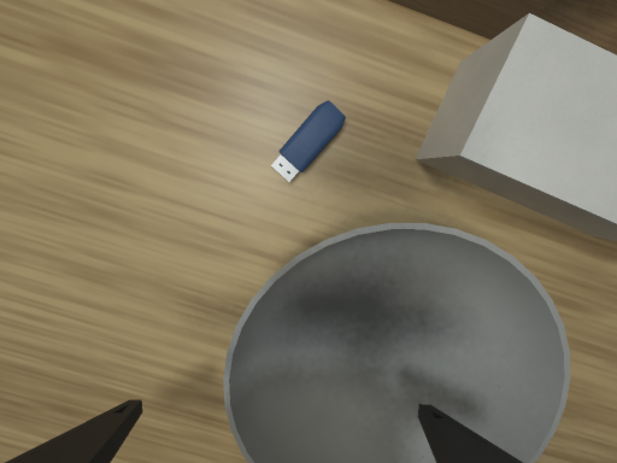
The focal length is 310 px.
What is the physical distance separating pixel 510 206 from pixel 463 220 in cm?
2.9

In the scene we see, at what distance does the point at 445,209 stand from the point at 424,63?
0.085m

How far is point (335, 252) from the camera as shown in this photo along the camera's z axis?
0.169 meters

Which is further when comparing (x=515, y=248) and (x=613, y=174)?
(x=515, y=248)

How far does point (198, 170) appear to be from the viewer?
18.9cm

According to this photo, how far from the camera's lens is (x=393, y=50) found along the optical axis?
17.6cm

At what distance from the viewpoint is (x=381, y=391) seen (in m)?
0.214

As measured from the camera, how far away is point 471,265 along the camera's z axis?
17.1 cm

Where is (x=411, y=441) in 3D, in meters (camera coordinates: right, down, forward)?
(0.067, 0.137, 0.205)

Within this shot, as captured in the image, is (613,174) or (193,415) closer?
(613,174)

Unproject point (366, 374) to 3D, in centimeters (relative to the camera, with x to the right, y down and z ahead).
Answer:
(3.9, 9.6, 21.1)

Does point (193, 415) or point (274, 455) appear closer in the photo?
point (274, 455)

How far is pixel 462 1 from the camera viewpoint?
64.0cm

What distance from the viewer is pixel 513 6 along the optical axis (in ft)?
1.985

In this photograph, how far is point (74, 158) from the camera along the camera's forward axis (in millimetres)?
187

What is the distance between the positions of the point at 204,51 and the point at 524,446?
11.16 inches

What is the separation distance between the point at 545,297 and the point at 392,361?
9.9 cm
